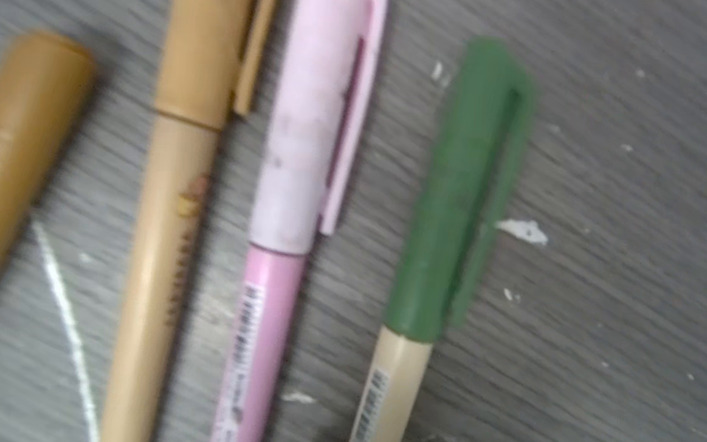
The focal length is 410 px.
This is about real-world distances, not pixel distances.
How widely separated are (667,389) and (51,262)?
5.90 inches

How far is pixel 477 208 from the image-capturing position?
0.092 meters

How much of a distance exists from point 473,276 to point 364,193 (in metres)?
0.032

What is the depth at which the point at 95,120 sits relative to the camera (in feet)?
0.312

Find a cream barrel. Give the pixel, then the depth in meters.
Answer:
[394,385], 0.085 meters

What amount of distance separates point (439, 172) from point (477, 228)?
17 mm

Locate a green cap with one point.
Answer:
(462, 182)

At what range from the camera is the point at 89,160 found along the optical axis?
0.096 meters

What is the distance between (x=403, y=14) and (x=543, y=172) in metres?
0.045

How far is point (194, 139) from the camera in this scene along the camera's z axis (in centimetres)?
8.4

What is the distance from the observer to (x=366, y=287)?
0.095 metres

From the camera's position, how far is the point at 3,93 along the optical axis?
0.274ft

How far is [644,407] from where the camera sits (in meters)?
0.094

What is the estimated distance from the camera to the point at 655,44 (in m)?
0.088

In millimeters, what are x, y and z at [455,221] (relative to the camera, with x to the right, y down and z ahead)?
(21, 0, 84)

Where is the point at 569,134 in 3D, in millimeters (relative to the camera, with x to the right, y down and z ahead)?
(49, -18, 91)
